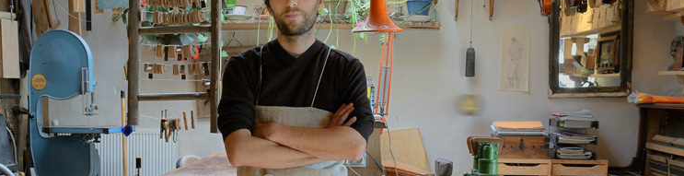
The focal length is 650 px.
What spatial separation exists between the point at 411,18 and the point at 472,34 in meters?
0.78

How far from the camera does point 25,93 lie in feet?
21.6

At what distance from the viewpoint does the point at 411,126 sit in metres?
6.48

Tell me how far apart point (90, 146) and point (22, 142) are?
2313 mm

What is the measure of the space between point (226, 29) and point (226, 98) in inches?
161

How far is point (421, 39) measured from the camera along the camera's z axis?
21.0 ft

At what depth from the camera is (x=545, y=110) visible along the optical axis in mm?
6392

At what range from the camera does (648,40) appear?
6.23 metres

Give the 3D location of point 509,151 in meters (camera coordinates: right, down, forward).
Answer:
(1.48, 0.56, 5.82)

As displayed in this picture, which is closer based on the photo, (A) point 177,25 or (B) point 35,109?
(A) point 177,25

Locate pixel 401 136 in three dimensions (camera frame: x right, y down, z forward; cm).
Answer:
(58, 48, 640)

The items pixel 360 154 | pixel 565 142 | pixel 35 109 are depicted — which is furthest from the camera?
pixel 565 142

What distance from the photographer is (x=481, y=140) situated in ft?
11.9

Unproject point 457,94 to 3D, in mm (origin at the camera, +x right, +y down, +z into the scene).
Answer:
(1129, 63, 6442)

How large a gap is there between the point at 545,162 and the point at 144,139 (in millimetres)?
3872

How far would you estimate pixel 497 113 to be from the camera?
6.42m

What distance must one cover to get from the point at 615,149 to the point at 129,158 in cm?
484

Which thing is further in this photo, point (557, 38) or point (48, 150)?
point (557, 38)

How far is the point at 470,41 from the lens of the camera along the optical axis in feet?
20.9

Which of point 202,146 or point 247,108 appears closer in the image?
point 247,108

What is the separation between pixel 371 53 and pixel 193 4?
299 centimetres

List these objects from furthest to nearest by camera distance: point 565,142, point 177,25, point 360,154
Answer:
point 565,142 → point 177,25 → point 360,154

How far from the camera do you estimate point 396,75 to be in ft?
21.2
